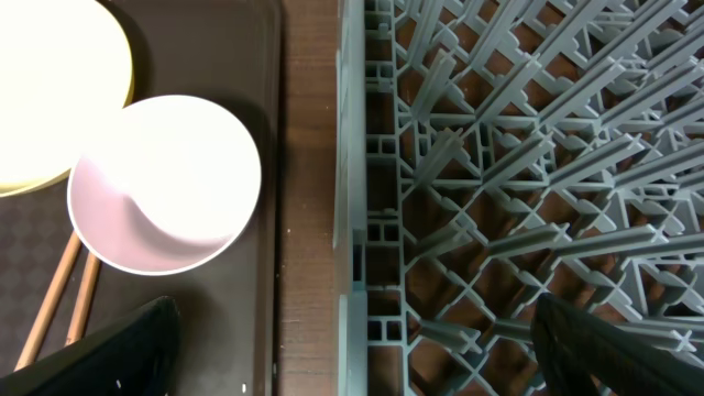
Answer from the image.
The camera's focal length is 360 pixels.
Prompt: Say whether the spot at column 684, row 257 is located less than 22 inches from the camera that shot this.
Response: Yes.

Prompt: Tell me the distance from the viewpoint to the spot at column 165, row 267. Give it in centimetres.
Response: 21.6 centimetres.

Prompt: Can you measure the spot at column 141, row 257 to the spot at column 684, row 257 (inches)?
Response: 15.2 inches.

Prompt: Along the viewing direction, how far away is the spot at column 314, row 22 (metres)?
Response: 0.319 metres.

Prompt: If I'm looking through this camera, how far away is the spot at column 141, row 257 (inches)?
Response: 9.0 inches.

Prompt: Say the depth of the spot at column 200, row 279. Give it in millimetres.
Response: 254 millimetres.

